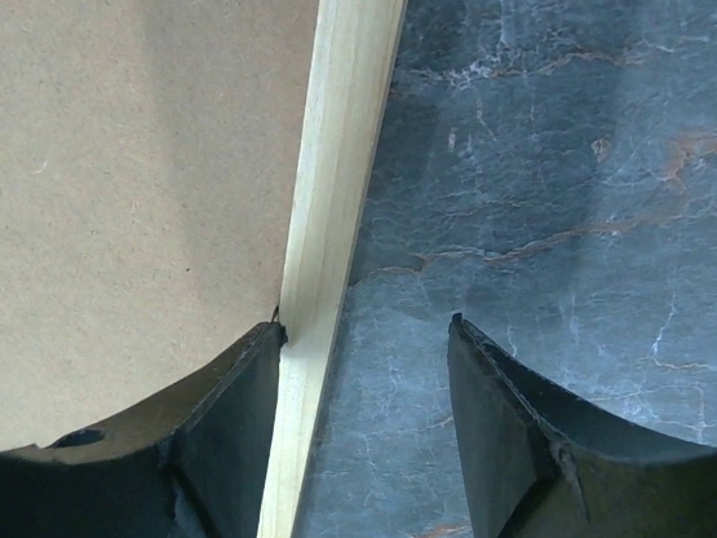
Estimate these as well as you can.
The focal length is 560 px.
Input: If I'm looking through this camera, how far away is the spot at pixel (153, 26)?
A) 120 millimetres
B) 59 millimetres
Output: A
Input: Depth-wise, the spot at pixel (392, 311) or the spot at pixel (619, 89): which comes first?
A) the spot at pixel (392, 311)
B) the spot at pixel (619, 89)
Output: B
Input: Need the farther of the spot at pixel (603, 384) and the spot at pixel (591, 229) from the camera.
A) the spot at pixel (603, 384)
B) the spot at pixel (591, 229)
Output: A
Input: Can you tell how far the spot at pixel (131, 29) is from the camera?
A) 121 millimetres
B) 67 millimetres
Output: A
Input: Estimate how far from the lens the spot at pixel (407, 86) is.
A) 252 millimetres
B) 124 millimetres
C) 177 millimetres
Output: B
Input: how far the spot at pixel (603, 384) from the spot at pixel (619, 89)
A) 86 millimetres
B) 135 millimetres
C) 331 millimetres
D) 211 millimetres
Output: A
